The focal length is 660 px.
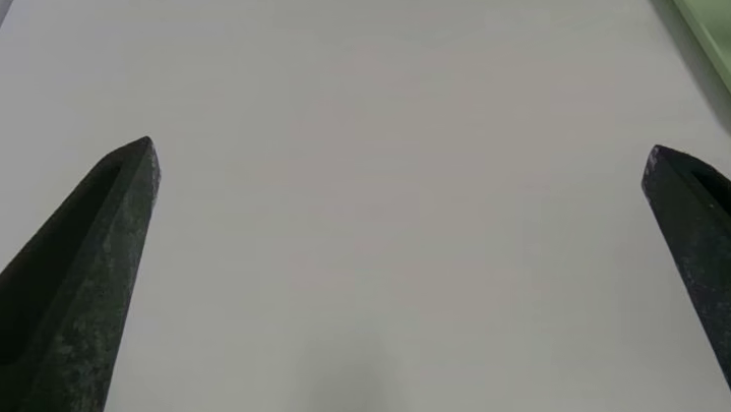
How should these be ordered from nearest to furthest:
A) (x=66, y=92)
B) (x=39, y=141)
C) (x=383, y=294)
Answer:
(x=383, y=294)
(x=39, y=141)
(x=66, y=92)

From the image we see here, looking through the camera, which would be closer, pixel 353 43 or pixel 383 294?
pixel 383 294

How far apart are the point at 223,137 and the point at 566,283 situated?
0.190 meters

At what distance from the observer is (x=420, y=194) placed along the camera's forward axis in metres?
0.312

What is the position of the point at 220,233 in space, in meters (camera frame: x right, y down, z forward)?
(-0.069, 0.013, 0.312)

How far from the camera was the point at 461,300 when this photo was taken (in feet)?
0.906

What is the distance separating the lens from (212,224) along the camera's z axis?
1.032 ft

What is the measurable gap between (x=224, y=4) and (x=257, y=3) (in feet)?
0.077

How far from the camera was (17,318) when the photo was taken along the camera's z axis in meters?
0.080

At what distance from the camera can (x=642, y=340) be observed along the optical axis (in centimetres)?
25.7

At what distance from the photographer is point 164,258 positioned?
1.004ft

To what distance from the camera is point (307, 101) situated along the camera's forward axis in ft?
1.183

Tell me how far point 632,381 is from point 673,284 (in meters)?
0.048

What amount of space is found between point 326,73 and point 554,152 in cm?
13.5

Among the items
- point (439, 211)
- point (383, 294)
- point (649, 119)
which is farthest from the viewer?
point (649, 119)

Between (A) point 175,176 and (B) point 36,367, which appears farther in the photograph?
(A) point 175,176

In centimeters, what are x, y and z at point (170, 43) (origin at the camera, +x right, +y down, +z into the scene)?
(-12.3, -10.3, 40.7)

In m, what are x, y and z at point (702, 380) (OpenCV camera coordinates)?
(0.124, 0.064, 0.245)

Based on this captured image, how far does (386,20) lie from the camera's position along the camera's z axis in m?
0.396

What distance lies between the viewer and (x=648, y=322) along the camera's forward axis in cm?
26.1

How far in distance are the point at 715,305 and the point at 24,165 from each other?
13.81 inches

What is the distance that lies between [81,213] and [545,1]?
0.351 meters
